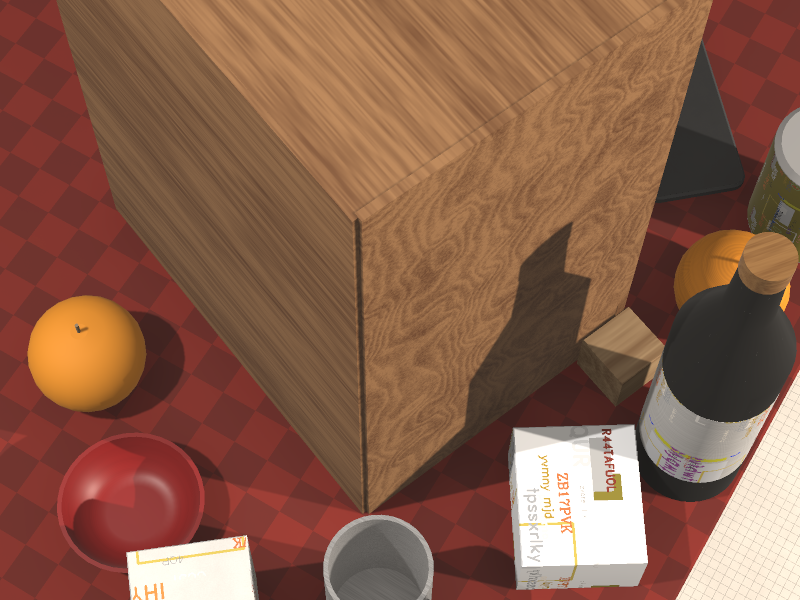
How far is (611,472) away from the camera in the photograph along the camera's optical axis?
3.871 ft

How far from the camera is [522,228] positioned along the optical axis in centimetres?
98.7

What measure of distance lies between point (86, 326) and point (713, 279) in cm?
42.7

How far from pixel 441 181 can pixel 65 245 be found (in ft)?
1.710

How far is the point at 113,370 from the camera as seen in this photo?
1.201 meters

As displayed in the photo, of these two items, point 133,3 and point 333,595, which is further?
point 333,595

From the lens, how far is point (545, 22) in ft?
2.899

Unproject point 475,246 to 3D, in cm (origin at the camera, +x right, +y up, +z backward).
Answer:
(4.1, 2.9, -96.0)

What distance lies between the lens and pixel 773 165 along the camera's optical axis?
123.4cm

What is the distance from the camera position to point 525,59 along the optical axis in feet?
2.869

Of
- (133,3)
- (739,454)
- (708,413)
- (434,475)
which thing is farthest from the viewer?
(434,475)

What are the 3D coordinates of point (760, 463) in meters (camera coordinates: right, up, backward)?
(0.407, -0.184, -2.015)

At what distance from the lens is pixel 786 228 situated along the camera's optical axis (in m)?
1.267

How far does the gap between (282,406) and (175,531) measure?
112 mm

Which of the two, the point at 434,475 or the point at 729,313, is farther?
the point at 434,475

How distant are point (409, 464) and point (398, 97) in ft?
1.285

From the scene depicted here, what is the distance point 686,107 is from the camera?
135.4 centimetres

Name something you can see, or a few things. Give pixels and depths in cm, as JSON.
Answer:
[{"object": "box", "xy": [576, 507], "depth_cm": 116.9}, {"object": "bowl", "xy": [129, 499], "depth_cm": 122.2}]
